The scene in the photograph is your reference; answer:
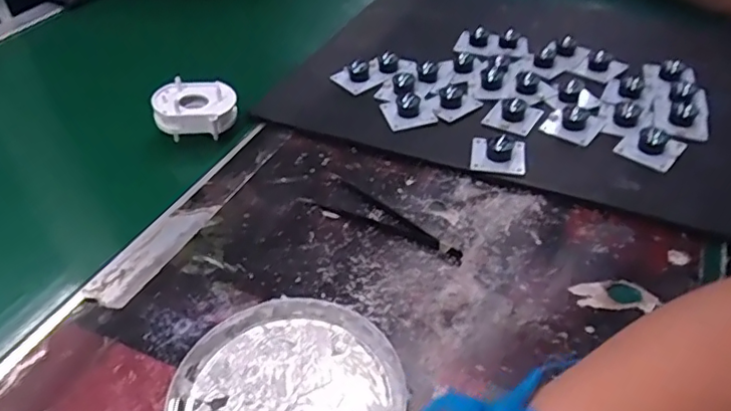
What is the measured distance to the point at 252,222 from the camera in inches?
17.41

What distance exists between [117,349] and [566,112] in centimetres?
39.8

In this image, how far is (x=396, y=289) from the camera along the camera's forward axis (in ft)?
1.285

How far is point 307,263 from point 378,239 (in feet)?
0.177

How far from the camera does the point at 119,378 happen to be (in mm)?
345

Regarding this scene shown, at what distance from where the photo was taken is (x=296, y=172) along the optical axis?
19.17 inches

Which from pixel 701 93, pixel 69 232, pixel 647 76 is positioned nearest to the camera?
pixel 701 93

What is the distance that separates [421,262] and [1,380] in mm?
270

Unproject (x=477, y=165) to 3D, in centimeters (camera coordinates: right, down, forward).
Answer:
(9.0, -3.2, 47.1)

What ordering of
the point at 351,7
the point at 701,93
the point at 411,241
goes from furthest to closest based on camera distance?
the point at 351,7 → the point at 701,93 → the point at 411,241

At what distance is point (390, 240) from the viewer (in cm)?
42.3

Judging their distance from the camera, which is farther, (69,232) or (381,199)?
(69,232)

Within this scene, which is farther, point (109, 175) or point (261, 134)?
point (109, 175)

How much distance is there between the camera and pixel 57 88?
0.865 meters

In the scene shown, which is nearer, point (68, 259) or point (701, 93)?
point (701, 93)

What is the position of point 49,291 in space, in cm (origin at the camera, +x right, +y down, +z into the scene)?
(-52.1, 14.3, 96.7)

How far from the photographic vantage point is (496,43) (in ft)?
2.081

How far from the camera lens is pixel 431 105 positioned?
53.6 centimetres

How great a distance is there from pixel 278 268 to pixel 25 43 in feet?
1.981

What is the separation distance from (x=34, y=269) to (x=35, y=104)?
26.2cm

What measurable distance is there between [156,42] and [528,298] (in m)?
0.726

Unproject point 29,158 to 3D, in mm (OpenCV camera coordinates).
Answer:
(-499, -70, 870)

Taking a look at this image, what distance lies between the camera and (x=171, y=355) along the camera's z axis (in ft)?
1.172
